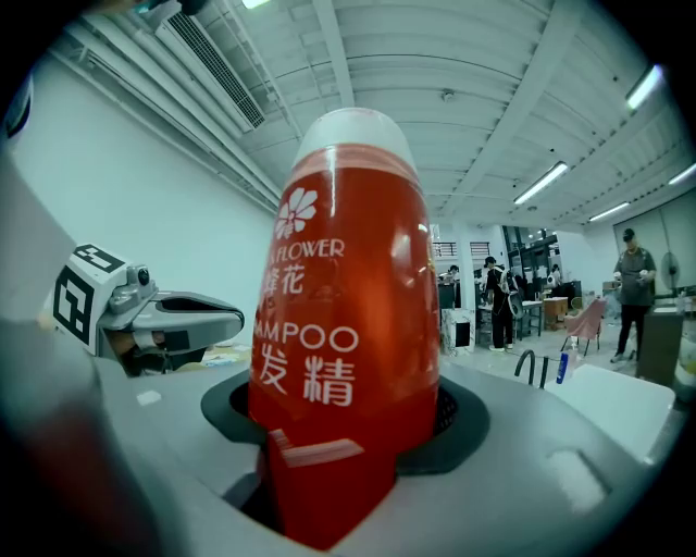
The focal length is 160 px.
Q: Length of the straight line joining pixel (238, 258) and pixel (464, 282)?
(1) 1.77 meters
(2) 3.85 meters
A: (2)
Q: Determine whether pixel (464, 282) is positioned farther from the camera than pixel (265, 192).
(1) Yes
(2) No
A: (1)
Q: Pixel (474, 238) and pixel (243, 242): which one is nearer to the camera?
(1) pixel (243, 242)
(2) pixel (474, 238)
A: (1)
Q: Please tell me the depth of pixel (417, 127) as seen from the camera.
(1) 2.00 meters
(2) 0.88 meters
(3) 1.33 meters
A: (3)
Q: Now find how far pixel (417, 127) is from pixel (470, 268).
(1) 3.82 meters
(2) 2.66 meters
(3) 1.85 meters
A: (2)
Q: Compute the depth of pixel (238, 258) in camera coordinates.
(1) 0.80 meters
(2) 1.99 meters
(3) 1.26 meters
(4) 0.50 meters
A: (2)
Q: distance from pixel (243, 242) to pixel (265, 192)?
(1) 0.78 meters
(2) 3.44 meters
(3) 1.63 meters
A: (1)
